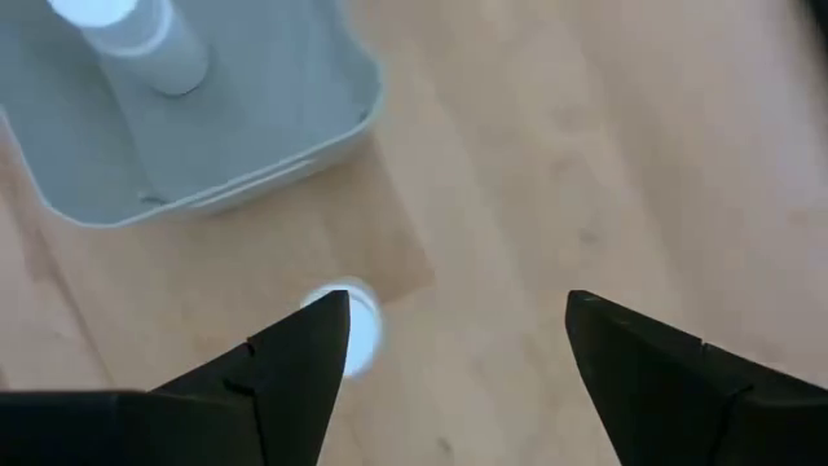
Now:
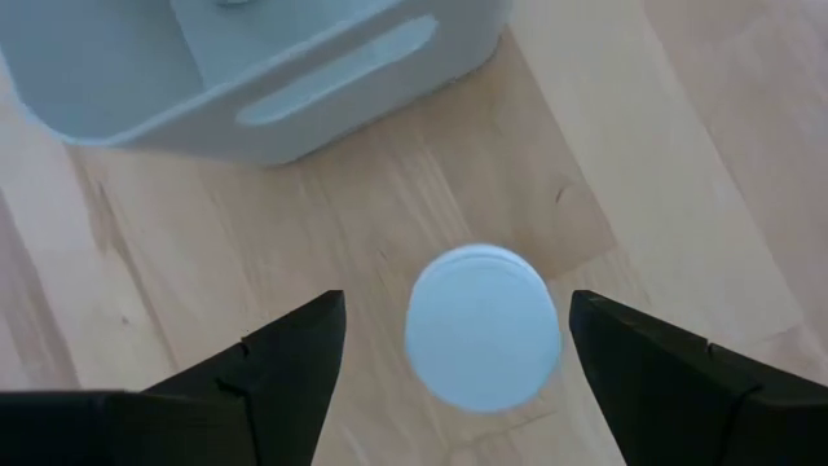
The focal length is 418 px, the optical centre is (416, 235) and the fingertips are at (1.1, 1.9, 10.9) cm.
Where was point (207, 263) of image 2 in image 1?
[135, 292]
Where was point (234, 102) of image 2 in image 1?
[191, 203]
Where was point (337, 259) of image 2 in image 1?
[243, 288]
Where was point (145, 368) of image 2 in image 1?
[76, 373]
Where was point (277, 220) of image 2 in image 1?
[196, 260]
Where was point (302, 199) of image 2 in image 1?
[215, 246]
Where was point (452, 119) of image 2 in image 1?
[328, 192]
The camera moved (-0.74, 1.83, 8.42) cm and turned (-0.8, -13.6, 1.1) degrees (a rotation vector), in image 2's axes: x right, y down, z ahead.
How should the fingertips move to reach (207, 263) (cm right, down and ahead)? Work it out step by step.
Same point in image 1: (135, 292)
Lens distortion: small
Without the rotation = (135, 292) rotated by (0.8, 13.6, -1.1) degrees = (263, 284)
Parallax in x = 263 − 207 = 56 px
Pixels from centre = 263 − 416 = -153 px
Depth = (focal length × move right − pixels from centre × move ahead) / parallax = (418 × (-0.74) − (-153) × 8.42) / 56 = (-309.32 − (-1288.26)) / 56 = 978.94 / 56 = 17.5 cm
Right of the camera = (x − centre x) × depth / focal length = (207 − 416) × 17.5 / 418 = -8.8 cm
Down from the camera = (y − centre y) × depth / focal length = (263 − 235) × 17.5 / 418 = 1.2 cm
From the fingertips = (right, down, depth) − fingertips = (-8.8, 1.2, 17.5) − (1.1, 1.9, 10.9) = (-9.9, -0.7, 6.6) cm
Between the fingers? no
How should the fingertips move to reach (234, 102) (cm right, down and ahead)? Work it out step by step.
Same point in image 1: (191, 203)
Lens distortion: small
Without the rotation = (191, 203) rotated by (0.8, 13.6, -1.1) degrees = (306, 203)
Parallax in y = 203 − 102 = 101 px
Pixels from centre = 203 − 235 = -32 px
Depth = (focal length × move down − pixels from centre × move ahead) / parallax = (418 × 1.83 − (-32) × 8.42) / 101 = (764.94 − (-269.44)) / 101 = 1034.38 / 101 = 10.2 cm
Right of the camera = (x − centre x) × depth / focal length = (234 − 416) × 10.2 / 418 = -4.4 cm
Down from the camera = (y − centre y) × depth / focal length = (102 − 235) × 10.2 / 418 = -3.2 cm
From the fingertips = (right, down, depth) − fingertips = (-4.4, -3.2, 10.2) − (1.1, 1.9, 10.9) = (-5.5, -5.1, -0.7) cm
Between the fingers? no
